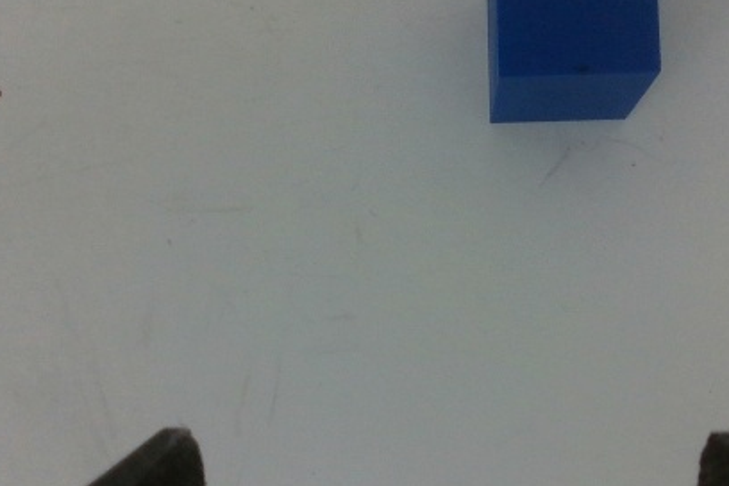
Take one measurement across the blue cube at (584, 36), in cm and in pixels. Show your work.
True size ~ 5.2 cm
Edge pixels: (488, 36), (660, 36)
Size in pixels = 660 - 488 = 172 px
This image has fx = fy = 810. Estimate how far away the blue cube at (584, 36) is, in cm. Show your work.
Distance from the camera = focal length * true size / size in pixels = 810 * 5.2 / 172 = 24.5 cm
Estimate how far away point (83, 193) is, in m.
0.31
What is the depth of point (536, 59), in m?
0.25
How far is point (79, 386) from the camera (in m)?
0.30
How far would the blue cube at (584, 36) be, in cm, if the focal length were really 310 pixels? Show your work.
Distance from the camera = focal length * true size / size in pixels = 310 * 5.2 / 172 = 9.4 cm
